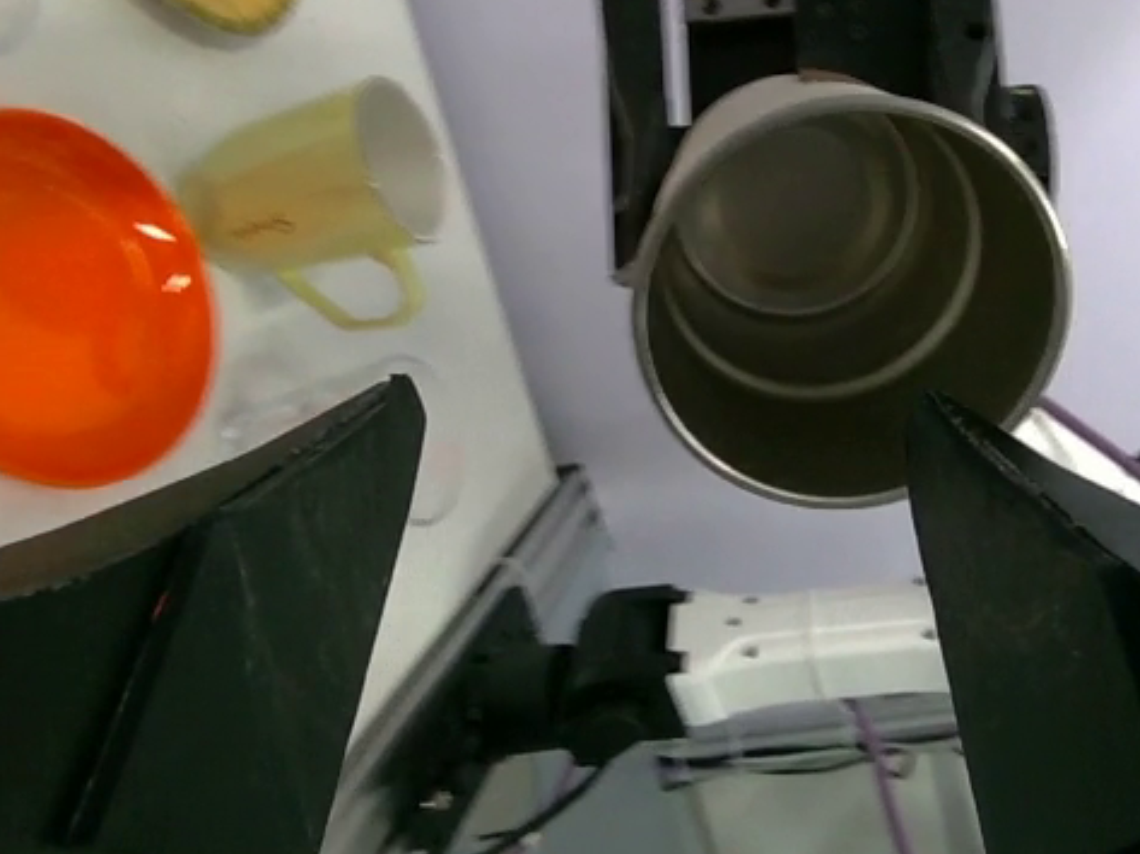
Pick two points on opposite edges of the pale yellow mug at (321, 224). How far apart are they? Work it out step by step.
True span ≈ 11.4 cm
Edge pixels: (223, 264), (441, 178)
Span in pixels = √((441 - 223)² + (264 - 178)²) = 234 px
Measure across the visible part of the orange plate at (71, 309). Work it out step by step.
True span ≈ 14.9 cm
Edge pixels: (72, 124), (72, 486)
Span in pixels = 486 - 124 = 362 px
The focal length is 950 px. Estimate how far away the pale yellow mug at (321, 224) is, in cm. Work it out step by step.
Distance from the camera = focal length × true span / span in pixels = 950 × 11.4 / 234 = 46.3 cm
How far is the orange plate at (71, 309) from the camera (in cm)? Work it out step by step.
Distance from the camera = focal length × true span / span in pixels = 950 × 14.9 / 362 = 39.1 cm
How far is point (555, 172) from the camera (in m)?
0.811
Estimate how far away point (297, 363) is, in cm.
51.9
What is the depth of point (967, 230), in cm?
20.2
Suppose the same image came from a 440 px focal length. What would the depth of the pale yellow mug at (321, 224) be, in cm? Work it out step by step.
Distance from the camera = focal length × true span / span in pixels = 440 × 11.4 / 234 = 21.4 cm
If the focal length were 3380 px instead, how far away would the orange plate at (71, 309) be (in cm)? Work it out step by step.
Distance from the camera = focal length × true span / span in pixels = 3380 × 14.9 / 362 = 139.1 cm
